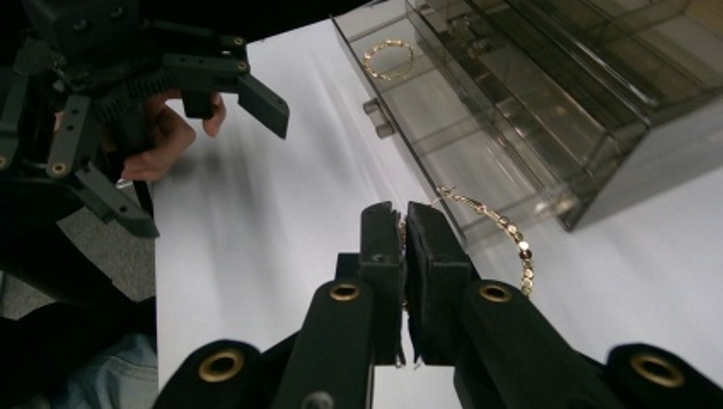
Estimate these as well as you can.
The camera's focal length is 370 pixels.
Point (490, 198) vs point (543, 142), which is nearer the lens? Reply in plain English. -> Point (543, 142), it seems.
Distance of point (123, 220) from camera < 10 cm? -> No.
Depth to point (653, 17), please. Reply in plain English. -> About 24.0 cm from the camera.
Say whether point (173, 201) sits closer to the lens than point (202, 326) does. -> No.
Range to point (326, 268)? Reply in plain English. -> Estimated at 25.8 cm.
